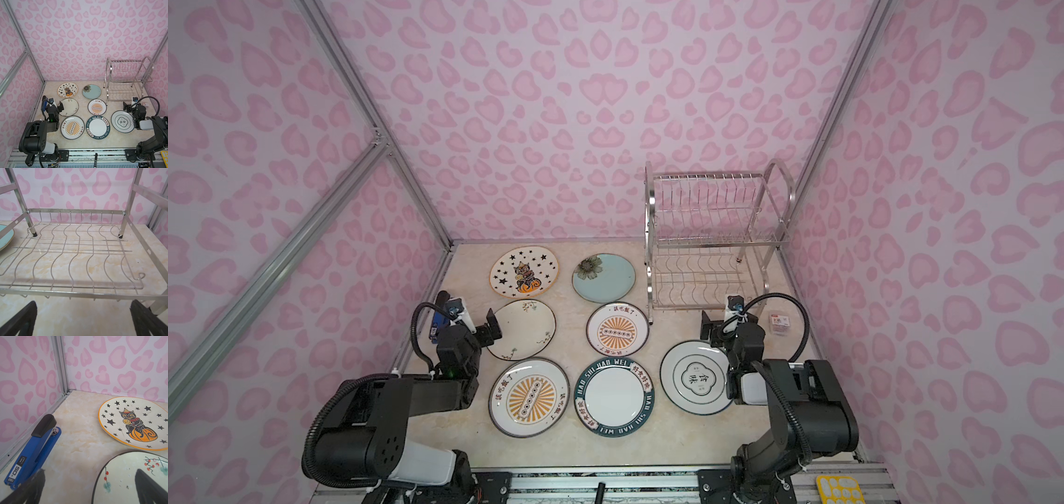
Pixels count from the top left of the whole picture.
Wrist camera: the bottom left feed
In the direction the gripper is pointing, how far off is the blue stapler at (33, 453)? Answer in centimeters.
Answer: approx. 8 cm
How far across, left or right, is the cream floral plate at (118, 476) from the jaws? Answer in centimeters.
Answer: right by 6 cm
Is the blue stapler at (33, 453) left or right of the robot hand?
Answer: left
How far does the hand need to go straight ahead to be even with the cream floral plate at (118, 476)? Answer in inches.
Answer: approx. 2 in
